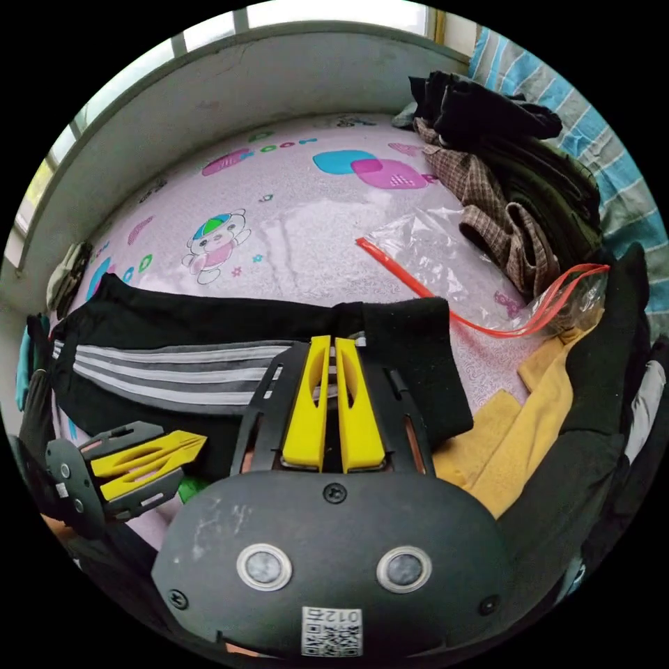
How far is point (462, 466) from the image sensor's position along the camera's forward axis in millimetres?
148

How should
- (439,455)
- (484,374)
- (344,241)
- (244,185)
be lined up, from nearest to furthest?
(439,455), (484,374), (344,241), (244,185)

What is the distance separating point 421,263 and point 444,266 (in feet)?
0.114

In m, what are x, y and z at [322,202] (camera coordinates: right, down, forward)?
(-0.018, -0.243, 0.292)

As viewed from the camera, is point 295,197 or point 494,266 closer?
point 494,266

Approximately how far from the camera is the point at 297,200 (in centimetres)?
29.7

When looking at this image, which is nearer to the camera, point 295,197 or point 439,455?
point 439,455

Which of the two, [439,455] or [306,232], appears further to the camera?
[306,232]

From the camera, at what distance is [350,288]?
0.793 ft

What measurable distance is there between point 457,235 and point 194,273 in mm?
429

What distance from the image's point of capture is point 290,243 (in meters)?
0.267

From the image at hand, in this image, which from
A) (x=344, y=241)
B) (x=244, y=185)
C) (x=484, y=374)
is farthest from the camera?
(x=244, y=185)

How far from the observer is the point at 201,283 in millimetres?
257

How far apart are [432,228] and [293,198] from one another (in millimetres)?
247

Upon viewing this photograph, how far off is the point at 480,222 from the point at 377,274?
0.187 metres

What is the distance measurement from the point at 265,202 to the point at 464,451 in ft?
1.564

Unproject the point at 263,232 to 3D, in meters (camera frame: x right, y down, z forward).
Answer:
(-0.111, -0.177, 0.277)

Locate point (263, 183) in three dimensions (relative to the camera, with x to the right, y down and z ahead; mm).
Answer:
(-147, -337, 322)

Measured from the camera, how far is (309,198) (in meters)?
0.297

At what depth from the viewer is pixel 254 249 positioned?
26.8 centimetres

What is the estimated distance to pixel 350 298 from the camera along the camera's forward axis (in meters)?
0.238

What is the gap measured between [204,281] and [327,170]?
337 millimetres

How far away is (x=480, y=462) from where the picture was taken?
144mm
